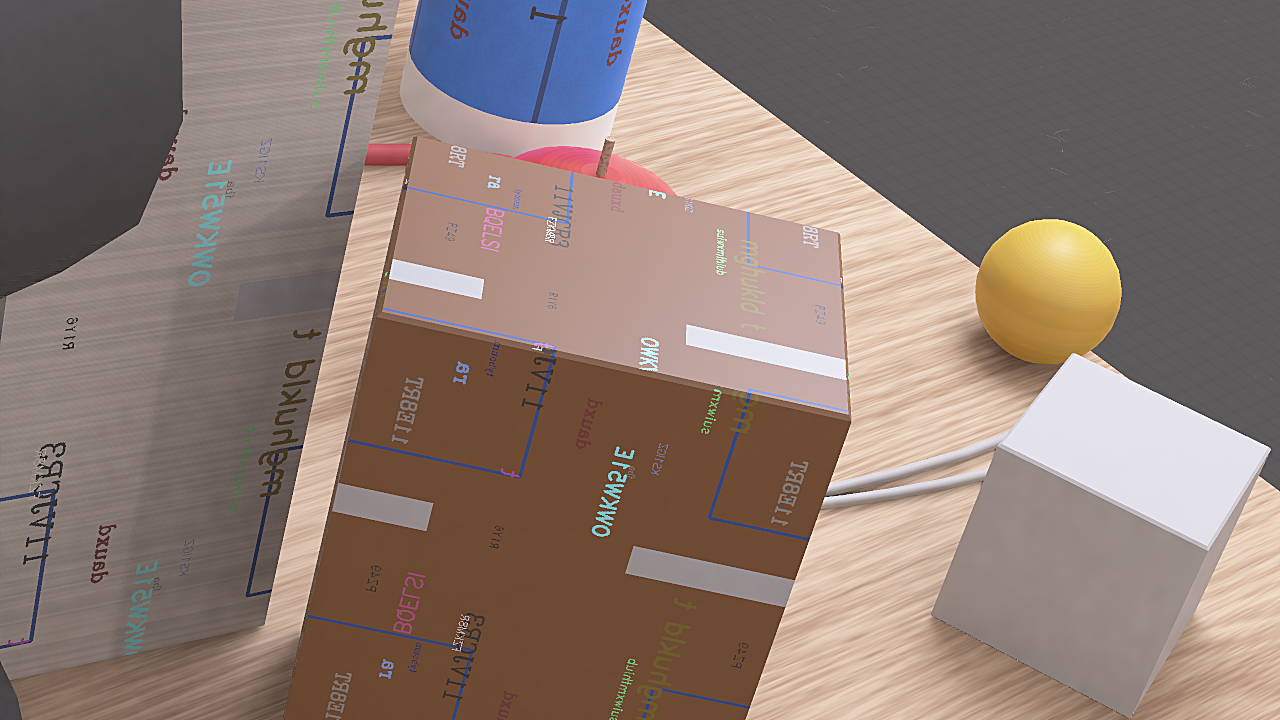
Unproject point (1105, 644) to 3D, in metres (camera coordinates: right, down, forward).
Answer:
(0.110, 0.067, 0.637)

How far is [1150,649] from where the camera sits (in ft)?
2.07

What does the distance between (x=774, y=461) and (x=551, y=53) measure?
30.1cm

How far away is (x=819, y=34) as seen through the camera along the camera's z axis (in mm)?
2493

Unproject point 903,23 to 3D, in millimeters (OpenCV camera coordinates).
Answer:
(250, -320, 2556)

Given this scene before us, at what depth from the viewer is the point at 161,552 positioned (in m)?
0.56

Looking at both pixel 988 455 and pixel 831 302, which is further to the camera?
pixel 988 455

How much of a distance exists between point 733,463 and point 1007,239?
283 mm

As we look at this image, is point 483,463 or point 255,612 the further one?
point 255,612

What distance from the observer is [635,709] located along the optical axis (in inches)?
20.52

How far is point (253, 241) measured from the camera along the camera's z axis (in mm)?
525

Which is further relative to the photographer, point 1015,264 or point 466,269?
point 1015,264

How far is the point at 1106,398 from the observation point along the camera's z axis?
656 mm

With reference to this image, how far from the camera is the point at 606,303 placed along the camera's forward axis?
49.3cm

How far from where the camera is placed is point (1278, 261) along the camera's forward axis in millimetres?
2347

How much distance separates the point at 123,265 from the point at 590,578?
4.20 inches

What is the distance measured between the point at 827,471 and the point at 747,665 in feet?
0.16
